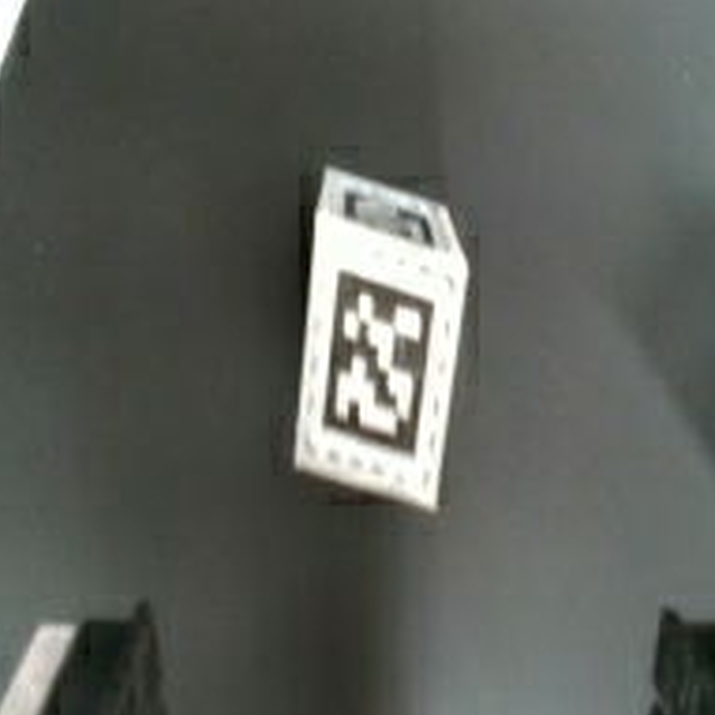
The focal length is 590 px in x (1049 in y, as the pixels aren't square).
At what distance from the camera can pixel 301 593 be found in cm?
16.5

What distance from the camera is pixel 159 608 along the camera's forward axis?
166mm

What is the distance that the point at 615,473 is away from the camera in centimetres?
15.8

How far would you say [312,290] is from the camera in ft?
0.391

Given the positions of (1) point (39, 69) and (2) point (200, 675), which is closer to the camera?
(1) point (39, 69)

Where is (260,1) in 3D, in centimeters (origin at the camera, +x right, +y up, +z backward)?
(-2.3, 4.7, -13.8)

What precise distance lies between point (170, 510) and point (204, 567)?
0.042 feet

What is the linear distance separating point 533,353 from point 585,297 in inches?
0.59

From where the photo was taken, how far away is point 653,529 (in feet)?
0.527

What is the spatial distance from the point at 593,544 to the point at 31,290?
15.2 centimetres

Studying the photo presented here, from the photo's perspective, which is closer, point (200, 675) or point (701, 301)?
point (701, 301)

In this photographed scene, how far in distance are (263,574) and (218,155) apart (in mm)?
65

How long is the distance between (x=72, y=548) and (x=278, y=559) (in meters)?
0.056

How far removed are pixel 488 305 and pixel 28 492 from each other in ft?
0.410

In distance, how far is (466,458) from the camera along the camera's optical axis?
15.7 cm

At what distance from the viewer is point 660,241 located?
0.147 meters

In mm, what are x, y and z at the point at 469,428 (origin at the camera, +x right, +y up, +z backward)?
(30, -11, -156)

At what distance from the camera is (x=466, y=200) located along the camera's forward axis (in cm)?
14.6

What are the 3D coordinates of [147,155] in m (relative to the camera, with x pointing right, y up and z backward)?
(-0.051, 0.028, -0.144)

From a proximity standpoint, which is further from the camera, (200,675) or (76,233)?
(200,675)

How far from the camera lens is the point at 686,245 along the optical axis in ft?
0.483
